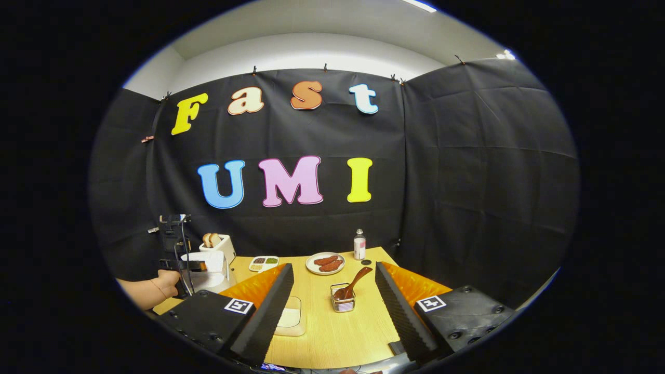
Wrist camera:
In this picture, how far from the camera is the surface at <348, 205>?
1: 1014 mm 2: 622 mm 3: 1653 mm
1
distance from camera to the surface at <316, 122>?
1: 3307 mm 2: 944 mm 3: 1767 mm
2
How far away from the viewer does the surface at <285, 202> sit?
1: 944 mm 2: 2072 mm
1
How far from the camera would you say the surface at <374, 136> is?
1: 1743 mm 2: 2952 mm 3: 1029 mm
3
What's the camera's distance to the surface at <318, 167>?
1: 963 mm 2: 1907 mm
1
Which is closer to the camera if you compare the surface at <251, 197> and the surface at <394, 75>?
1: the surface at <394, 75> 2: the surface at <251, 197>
2
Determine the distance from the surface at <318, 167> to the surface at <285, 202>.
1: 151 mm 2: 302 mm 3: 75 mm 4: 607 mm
2
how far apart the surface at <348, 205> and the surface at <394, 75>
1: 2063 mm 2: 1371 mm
2
